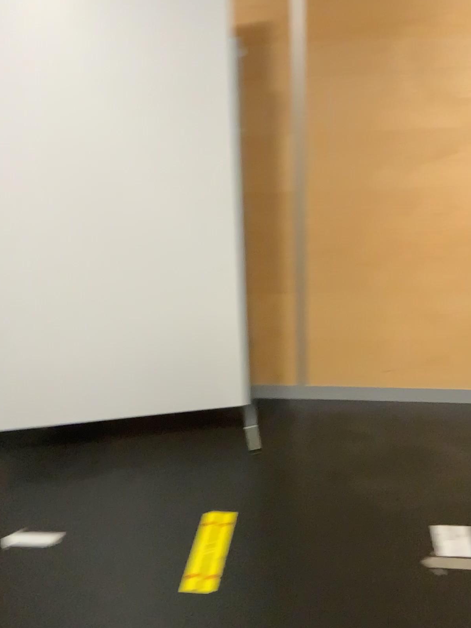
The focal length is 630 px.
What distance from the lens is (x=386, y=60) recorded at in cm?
267

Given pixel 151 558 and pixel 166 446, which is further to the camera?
pixel 166 446

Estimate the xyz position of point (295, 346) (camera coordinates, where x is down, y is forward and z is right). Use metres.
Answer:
(0.16, 3.18, 0.30)

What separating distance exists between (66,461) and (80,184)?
1.19 metres

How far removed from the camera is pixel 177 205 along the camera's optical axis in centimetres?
259

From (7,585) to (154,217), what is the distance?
144 centimetres

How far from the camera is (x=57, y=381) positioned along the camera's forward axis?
2.75 metres

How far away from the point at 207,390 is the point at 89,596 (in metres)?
1.09

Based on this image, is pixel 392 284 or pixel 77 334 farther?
pixel 392 284

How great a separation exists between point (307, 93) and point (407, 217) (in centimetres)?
72

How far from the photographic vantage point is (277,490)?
2.49m

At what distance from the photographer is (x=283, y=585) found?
2000 millimetres

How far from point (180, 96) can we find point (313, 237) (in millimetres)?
926

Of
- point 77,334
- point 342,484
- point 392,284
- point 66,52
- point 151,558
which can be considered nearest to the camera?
point 151,558

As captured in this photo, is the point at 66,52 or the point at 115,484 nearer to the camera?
the point at 66,52

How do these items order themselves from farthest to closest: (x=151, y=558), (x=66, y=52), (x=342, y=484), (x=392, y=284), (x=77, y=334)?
(x=392, y=284)
(x=77, y=334)
(x=342, y=484)
(x=66, y=52)
(x=151, y=558)

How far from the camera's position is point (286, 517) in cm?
233

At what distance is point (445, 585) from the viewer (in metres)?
1.95

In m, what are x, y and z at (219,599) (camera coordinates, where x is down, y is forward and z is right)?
(0.88, 1.95, -0.05)

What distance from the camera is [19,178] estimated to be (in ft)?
8.12

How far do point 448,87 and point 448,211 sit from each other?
1.75 ft

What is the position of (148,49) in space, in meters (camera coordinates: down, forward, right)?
(-1.00, 2.37, -0.33)

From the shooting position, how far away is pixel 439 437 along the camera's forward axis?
2783mm
